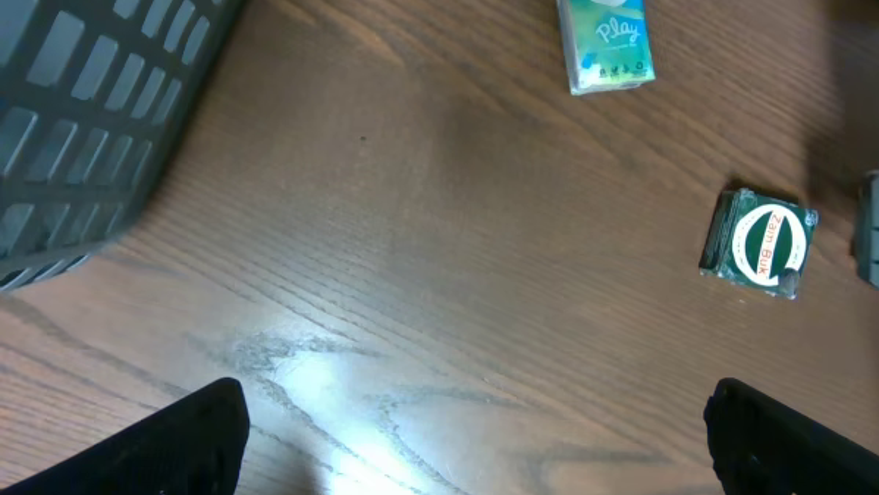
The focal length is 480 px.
I need the distance between the fingertips and the mint-green crinkled plastic packet. Report lengths in millimetres.
About 268 millimeters.
